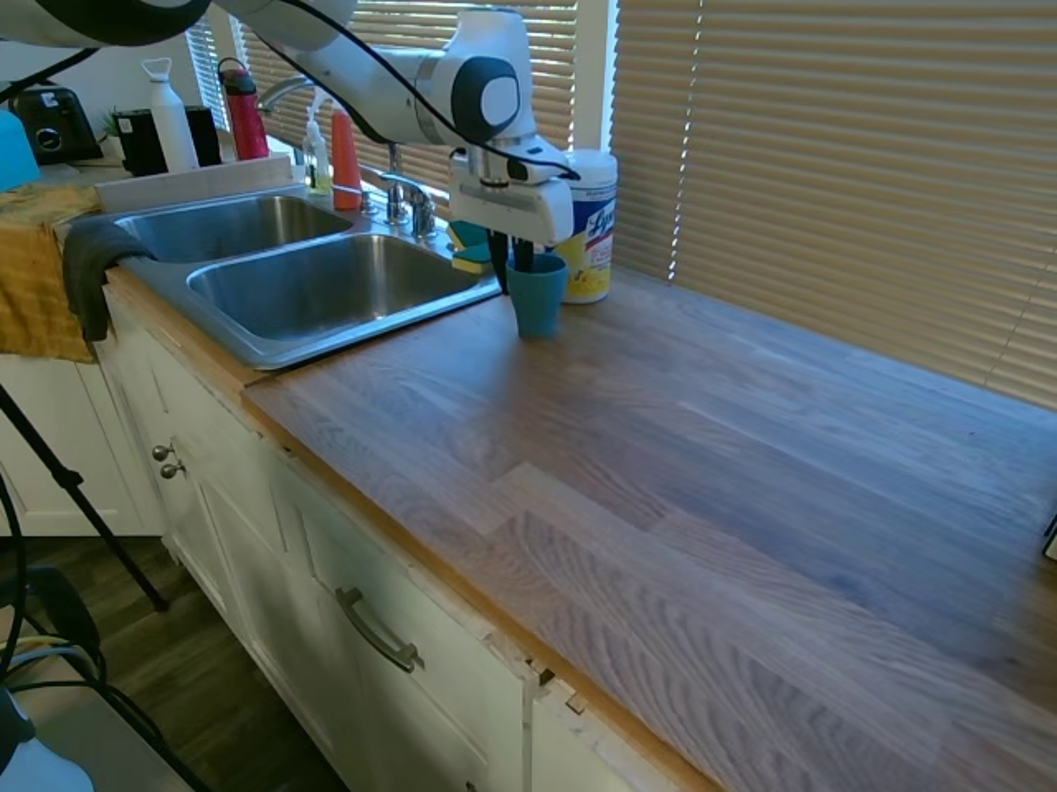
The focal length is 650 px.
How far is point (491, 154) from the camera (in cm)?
75.4
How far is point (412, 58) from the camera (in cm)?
66.4
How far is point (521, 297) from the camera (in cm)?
88.2
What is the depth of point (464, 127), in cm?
65.6
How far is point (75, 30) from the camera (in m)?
0.336
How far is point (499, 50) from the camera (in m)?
0.680
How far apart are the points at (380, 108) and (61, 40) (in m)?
0.360
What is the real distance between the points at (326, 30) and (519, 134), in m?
0.296
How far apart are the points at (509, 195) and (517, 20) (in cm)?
18.7
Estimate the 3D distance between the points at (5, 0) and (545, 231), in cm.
53.4
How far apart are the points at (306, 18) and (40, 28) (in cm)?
17.9
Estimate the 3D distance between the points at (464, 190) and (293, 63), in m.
0.290
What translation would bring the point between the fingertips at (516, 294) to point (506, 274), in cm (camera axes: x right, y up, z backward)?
-1.4, 2.6, 0.8
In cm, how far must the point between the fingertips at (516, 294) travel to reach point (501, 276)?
3.3
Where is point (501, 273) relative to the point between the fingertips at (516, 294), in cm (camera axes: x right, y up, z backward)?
-2.0, 2.7, 1.6
